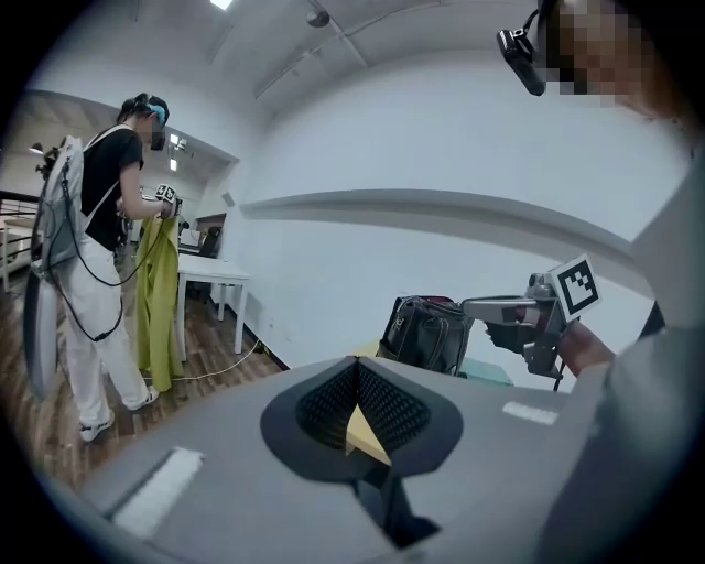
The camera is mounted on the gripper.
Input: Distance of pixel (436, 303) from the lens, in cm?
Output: 41.0 cm.
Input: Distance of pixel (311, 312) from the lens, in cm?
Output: 117.3 cm.
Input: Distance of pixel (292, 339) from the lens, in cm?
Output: 126.0 cm.
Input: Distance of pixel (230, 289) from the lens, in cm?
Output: 201.7 cm.
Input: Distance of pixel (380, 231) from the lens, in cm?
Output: 94.8 cm.
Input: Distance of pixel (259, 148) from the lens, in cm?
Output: 180.8 cm.
